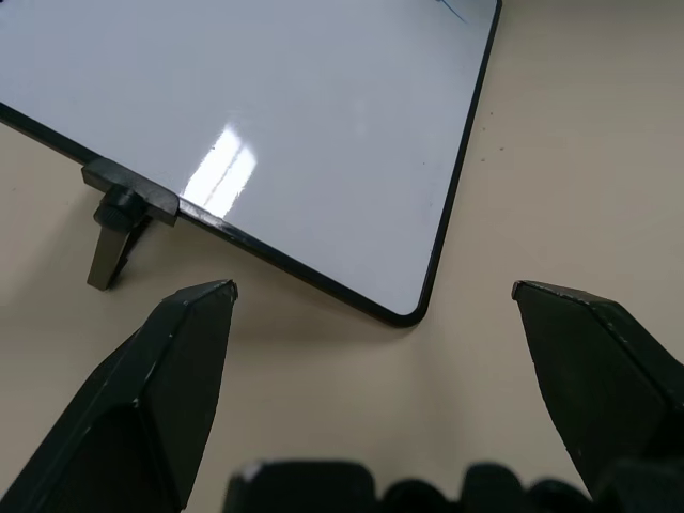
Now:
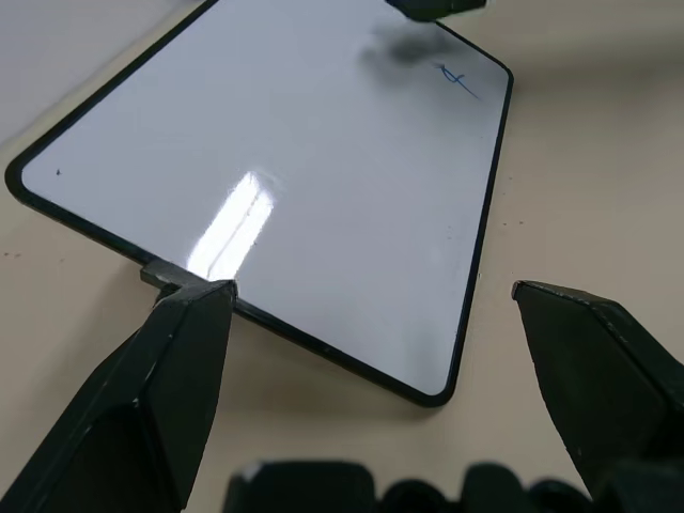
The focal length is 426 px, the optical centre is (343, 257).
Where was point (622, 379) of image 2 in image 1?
on the gripper
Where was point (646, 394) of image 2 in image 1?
on the gripper
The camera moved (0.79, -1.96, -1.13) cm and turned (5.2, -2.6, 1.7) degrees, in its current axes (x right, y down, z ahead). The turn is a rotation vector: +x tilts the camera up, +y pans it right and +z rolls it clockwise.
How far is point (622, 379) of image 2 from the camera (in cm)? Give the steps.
Match in image 1: it moves with the camera, so can't triangulate
Depth by eye ~ 6.6 cm
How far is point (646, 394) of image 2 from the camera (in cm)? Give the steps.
Match in image 1: it moves with the camera, so can't triangulate
Depth by eye ~ 6.2 cm
